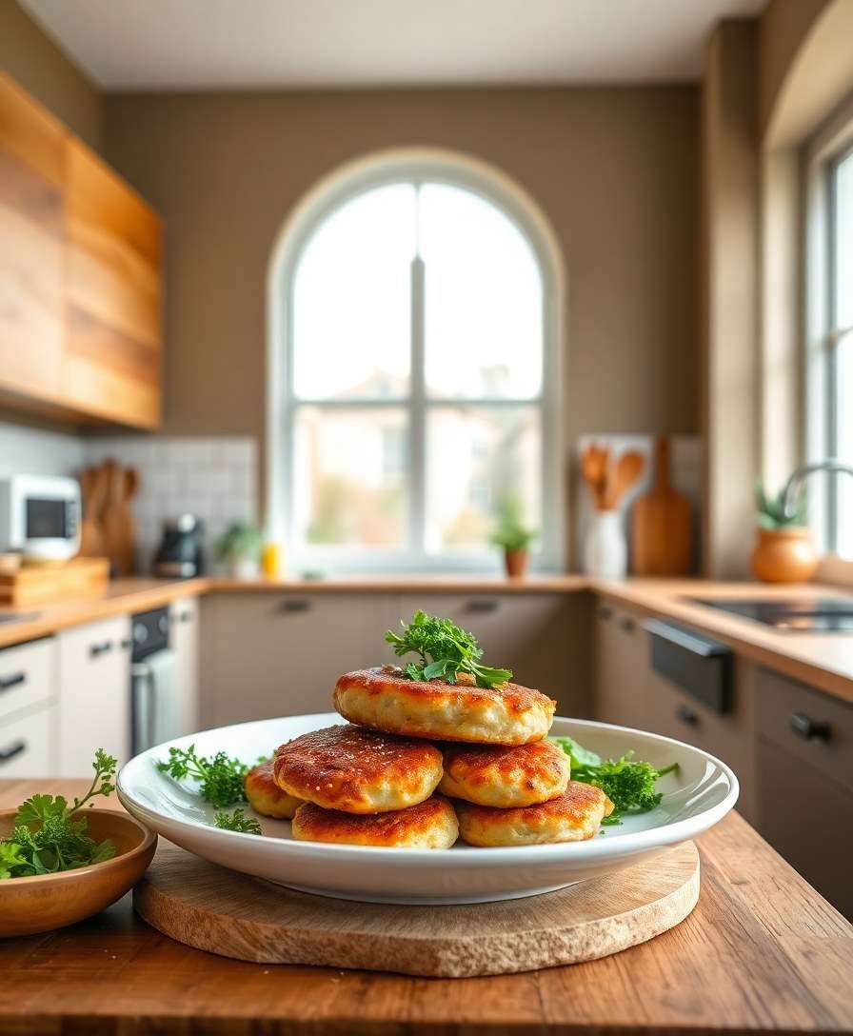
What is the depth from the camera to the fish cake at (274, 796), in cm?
69.8
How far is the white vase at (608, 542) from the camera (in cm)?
402.7
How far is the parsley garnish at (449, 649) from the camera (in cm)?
70.7
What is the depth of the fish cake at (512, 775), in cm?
64.2
